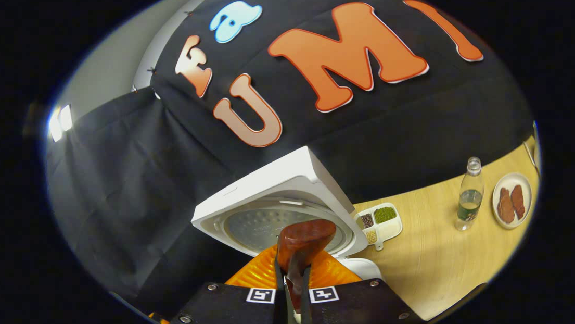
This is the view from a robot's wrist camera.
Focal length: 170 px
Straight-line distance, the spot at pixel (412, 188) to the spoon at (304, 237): 23.4 inches.
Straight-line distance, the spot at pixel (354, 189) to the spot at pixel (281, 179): 21.3 inches.
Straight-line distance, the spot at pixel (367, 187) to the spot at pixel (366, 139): 8.5 inches.
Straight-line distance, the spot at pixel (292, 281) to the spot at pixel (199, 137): 32.9 inches.
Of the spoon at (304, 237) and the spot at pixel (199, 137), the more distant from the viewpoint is the spot at pixel (199, 137).
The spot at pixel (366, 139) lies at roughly 18.2 inches from the camera.
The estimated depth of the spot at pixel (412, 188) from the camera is 18.6 inches.
